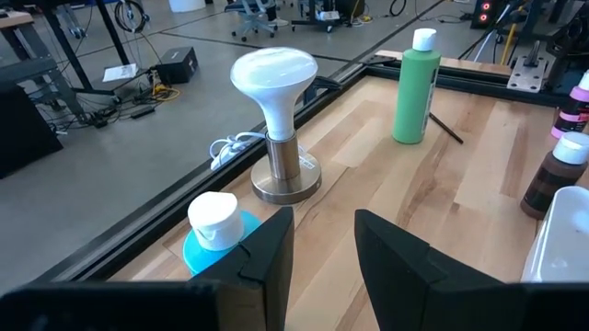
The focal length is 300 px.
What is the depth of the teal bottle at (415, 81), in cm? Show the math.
Actual span ≈ 16.4 cm
Endpoints: (403, 143), (427, 29)
Span in pixels = √((427 − 403)² + (143 − 29)²) = 116 px
Depth = focal length × actual span / span in pixels = 300 × 16.4 / 116 = 42.4 cm
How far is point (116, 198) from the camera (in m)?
1.692
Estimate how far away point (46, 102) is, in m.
2.341
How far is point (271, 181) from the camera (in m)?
0.396
